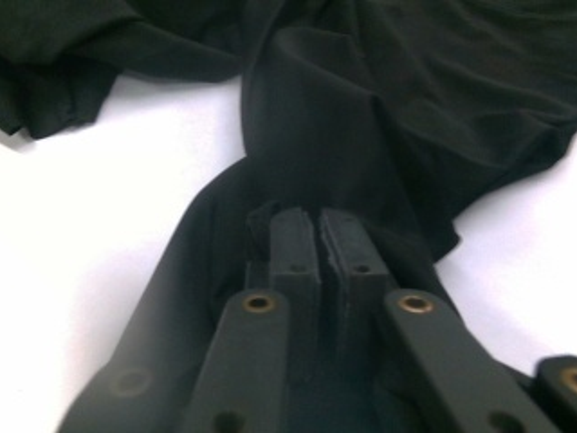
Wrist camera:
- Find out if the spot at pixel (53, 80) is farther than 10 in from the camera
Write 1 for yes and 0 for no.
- 0
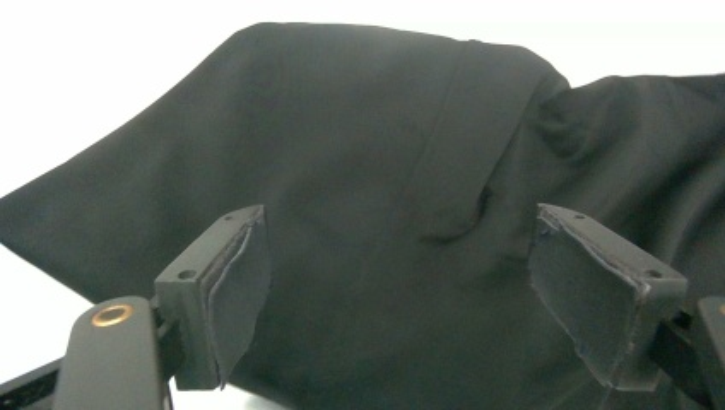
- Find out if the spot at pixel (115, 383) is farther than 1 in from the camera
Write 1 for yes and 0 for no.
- 1
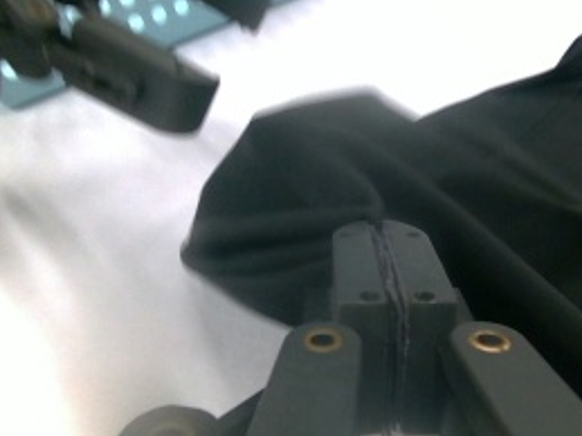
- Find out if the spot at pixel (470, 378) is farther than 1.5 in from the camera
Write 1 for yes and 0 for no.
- 1
